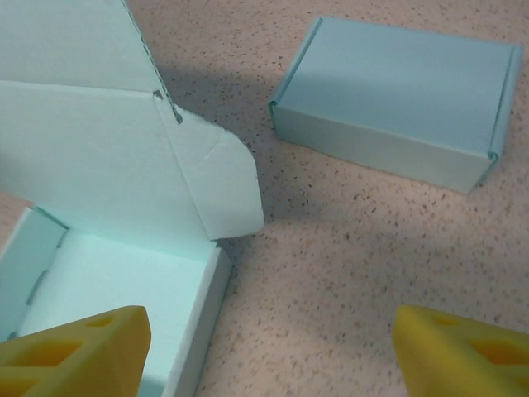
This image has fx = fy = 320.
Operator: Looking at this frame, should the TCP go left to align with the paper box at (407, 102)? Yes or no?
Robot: no
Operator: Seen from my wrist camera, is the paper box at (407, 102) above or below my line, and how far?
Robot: up 3.6 cm
